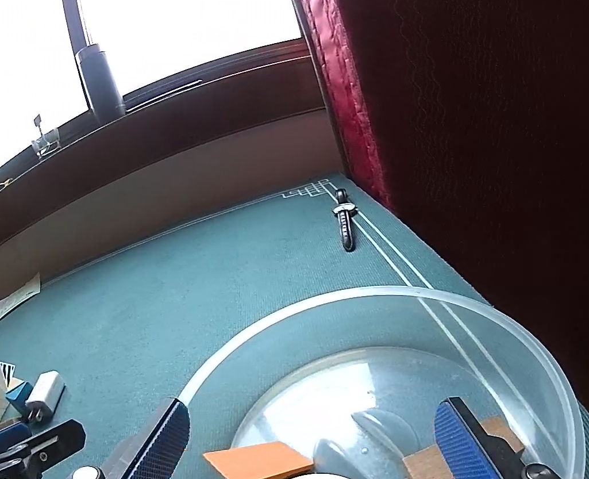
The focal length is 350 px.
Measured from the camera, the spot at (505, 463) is 6.2 centimetres away.
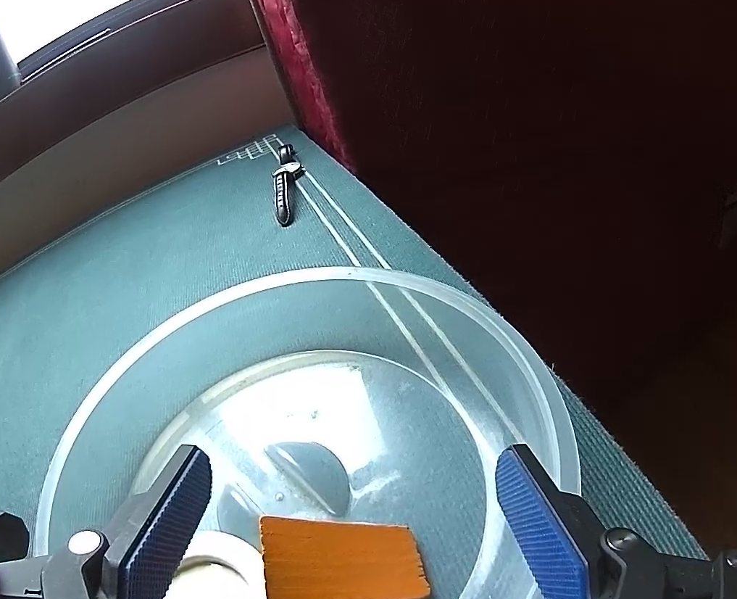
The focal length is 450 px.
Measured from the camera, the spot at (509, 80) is 42.2 centimetres away.
